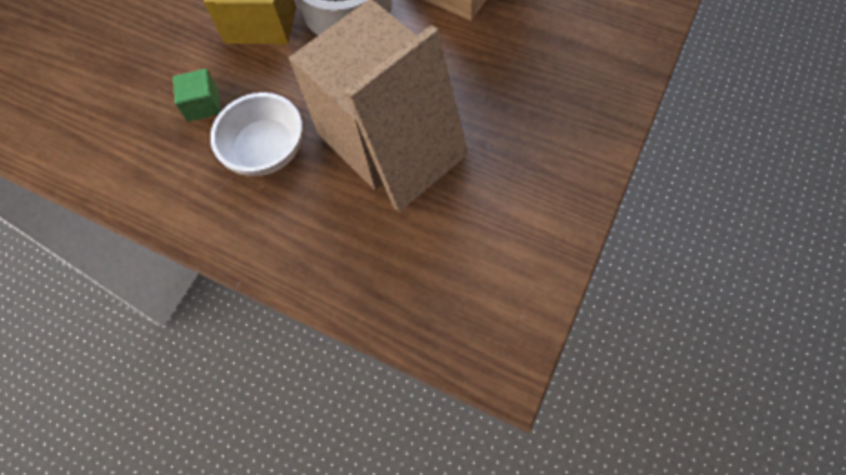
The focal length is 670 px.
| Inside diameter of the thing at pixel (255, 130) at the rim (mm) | 78 mm |
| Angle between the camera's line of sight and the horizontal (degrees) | 66 deg |
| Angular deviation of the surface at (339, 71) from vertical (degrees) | 90 deg |
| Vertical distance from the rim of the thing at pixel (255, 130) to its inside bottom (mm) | 24 mm |
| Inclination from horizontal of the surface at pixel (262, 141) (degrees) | 0 deg |
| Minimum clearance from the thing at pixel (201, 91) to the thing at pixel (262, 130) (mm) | 20 mm |
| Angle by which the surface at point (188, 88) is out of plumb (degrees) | 89 deg |
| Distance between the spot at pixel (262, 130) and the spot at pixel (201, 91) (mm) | 68 mm |
